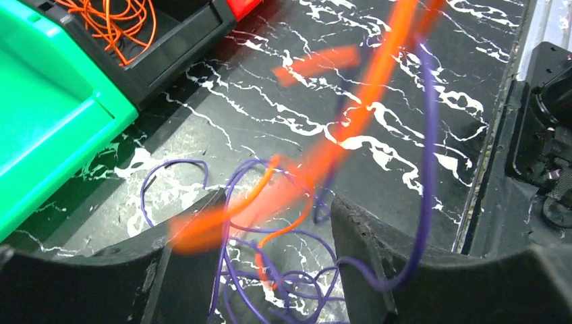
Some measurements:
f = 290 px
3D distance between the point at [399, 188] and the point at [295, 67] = 14.8 cm
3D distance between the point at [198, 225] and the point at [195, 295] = 2.4 cm
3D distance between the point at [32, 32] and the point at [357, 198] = 24.3 cm
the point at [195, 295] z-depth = 10.0 cm
